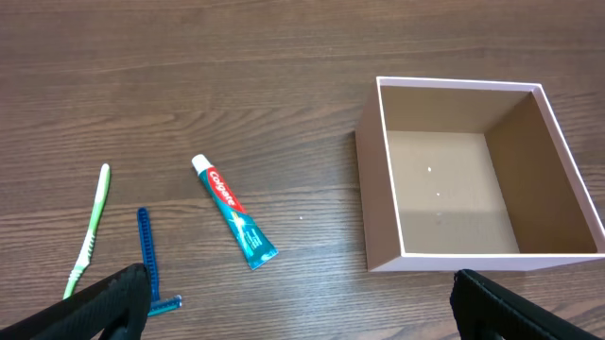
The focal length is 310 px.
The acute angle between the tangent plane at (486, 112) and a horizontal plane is 88 degrees.
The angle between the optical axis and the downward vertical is 26 degrees.
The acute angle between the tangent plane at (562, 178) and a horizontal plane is 90 degrees.
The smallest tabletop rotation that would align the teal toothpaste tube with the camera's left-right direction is 55 degrees.
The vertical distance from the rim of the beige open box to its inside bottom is 99 millimetres.
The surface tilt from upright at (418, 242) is 89 degrees.
